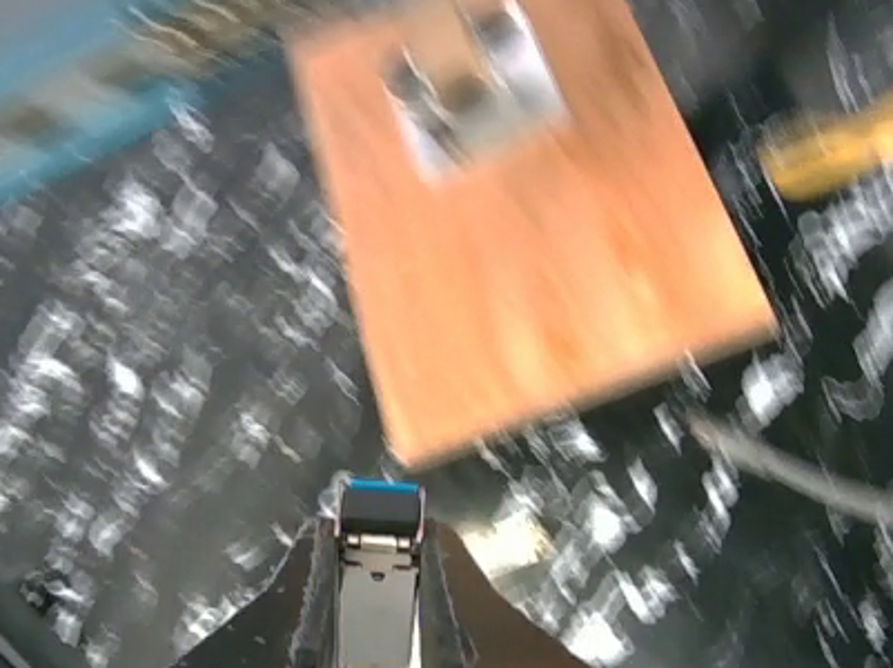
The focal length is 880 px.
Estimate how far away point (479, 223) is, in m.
0.544
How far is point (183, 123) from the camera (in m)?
0.700
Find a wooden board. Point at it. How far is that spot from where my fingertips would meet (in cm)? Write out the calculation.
Where the fingertips would meet: at (381, 537), depth: about 14.9 cm
Wooden board: at (540, 281), depth: about 51.7 cm
Forward = object depth - fingertip depth = 51.7 - 14.9 = 36.8 cm
Right of the fingertips: about 8.9 cm
Down from the fingertips: about -10.3 cm
Straight-line distance = sqrt(forward^2 + right^2 + down^2) = sqrt(36.8^2 + 8.9^2 + (-10.3)^2) = 39.2 cm
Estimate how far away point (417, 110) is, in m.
0.567
